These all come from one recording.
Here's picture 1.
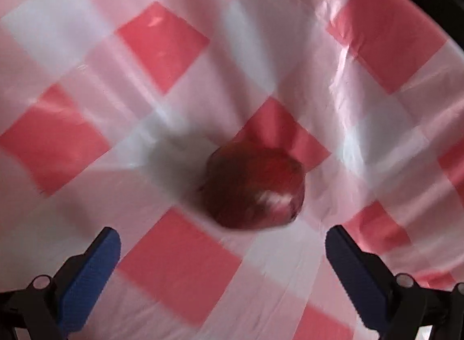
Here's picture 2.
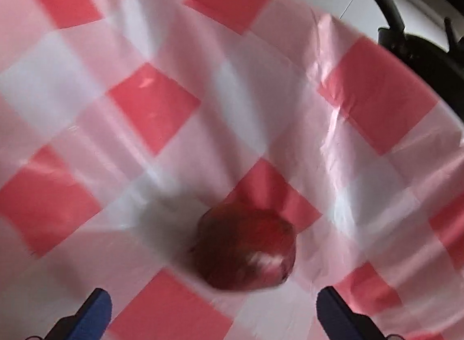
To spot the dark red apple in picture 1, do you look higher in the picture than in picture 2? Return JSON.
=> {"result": "yes"}
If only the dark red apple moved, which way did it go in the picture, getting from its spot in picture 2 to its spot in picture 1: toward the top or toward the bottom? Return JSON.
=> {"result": "toward the top"}
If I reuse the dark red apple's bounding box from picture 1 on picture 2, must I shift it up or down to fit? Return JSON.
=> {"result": "down"}
